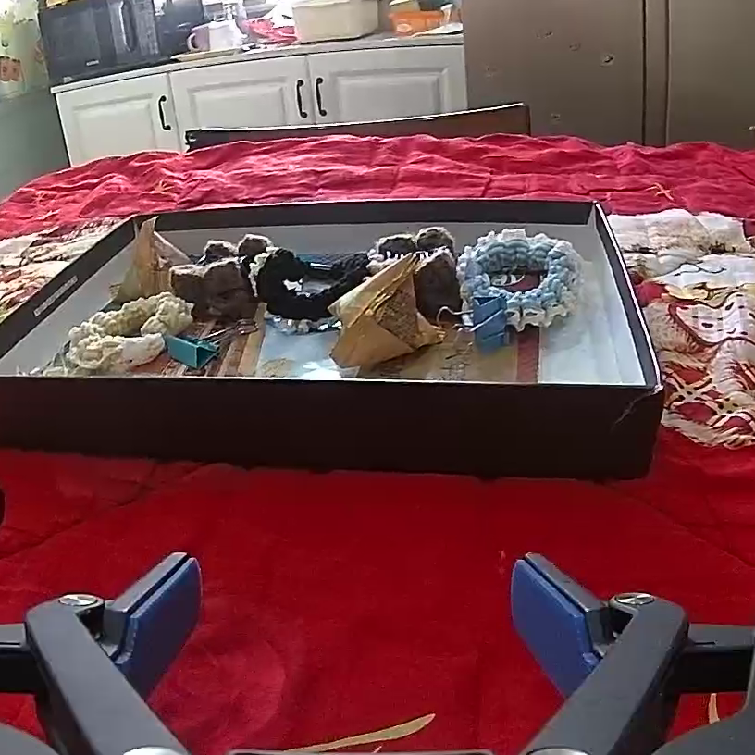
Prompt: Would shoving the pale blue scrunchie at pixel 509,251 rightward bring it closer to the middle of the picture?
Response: no

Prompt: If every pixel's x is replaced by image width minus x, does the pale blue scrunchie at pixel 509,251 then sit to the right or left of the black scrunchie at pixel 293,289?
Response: left

